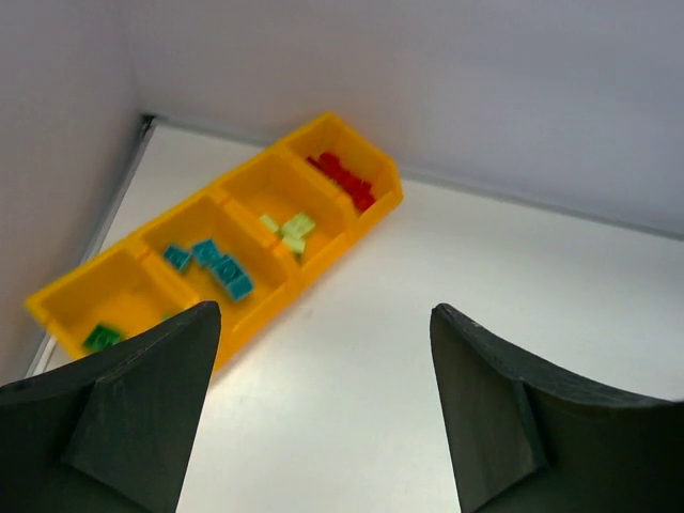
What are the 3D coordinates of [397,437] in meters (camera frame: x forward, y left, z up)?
(0.506, -0.072, -0.212)

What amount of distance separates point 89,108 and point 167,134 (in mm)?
155

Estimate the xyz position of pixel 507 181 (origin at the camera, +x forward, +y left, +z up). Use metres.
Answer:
(0.759, -0.308, 0.150)

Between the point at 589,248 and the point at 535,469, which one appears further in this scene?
the point at 589,248

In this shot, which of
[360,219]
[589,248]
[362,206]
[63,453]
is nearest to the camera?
[63,453]

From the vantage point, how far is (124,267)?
498 mm

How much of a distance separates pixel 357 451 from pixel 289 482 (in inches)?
3.36

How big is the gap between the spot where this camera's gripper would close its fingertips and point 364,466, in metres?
0.40

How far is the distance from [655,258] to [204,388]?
35.06 inches

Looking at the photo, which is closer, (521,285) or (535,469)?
(535,469)

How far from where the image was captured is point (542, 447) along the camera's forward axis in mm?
67

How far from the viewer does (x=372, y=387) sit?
532mm

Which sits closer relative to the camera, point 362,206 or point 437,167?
point 362,206

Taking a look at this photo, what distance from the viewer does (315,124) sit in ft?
2.11

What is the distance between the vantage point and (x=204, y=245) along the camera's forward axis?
22.02 inches

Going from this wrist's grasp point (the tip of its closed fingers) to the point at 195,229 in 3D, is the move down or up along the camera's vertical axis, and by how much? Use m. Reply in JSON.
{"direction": "up", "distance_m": 0.063}

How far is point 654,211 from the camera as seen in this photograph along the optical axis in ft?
2.58

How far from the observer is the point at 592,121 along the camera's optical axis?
63.8 centimetres

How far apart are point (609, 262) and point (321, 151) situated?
0.54 meters

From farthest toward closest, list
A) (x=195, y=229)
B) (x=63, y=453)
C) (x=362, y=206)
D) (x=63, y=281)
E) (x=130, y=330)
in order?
1. (x=362, y=206)
2. (x=195, y=229)
3. (x=130, y=330)
4. (x=63, y=281)
5. (x=63, y=453)

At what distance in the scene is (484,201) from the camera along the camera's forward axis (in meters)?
0.75

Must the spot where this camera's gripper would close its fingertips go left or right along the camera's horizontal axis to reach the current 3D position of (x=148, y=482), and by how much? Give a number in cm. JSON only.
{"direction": "left", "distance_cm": 3.9}

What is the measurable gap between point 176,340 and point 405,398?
46.7 cm

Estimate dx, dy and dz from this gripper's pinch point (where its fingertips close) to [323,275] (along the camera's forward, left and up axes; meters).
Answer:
(0.453, 0.016, 0.000)

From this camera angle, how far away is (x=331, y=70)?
0.60 meters

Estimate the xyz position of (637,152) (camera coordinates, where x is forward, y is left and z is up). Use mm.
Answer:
(679, -492, 183)

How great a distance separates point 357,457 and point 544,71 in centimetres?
57.0
